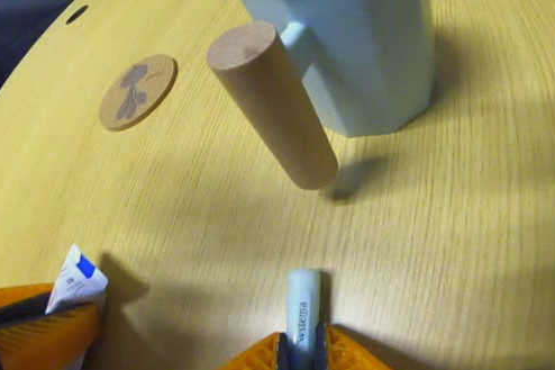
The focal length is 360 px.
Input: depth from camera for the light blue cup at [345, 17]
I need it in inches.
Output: 4.2 in from the camera.
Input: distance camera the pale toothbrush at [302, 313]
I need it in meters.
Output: 0.139 m or so.
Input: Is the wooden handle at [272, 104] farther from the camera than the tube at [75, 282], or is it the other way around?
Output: The tube is the more distant one.
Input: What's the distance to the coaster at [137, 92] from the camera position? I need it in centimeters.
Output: I'd say 26.7 cm.
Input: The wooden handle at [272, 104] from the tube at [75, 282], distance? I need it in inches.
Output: About 6.6 in.
